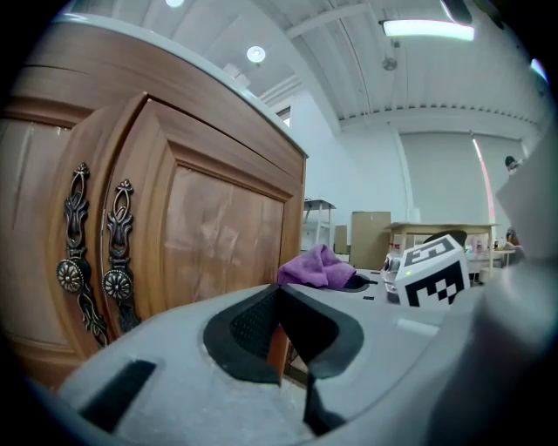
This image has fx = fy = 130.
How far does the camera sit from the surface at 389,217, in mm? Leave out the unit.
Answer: 1671
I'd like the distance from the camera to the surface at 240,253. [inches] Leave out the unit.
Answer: 6.3
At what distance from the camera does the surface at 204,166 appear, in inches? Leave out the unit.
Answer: 4.7
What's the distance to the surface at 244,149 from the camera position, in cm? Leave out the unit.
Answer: 15.6
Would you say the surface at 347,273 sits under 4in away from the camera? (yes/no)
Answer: no
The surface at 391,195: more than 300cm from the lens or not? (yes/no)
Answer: no
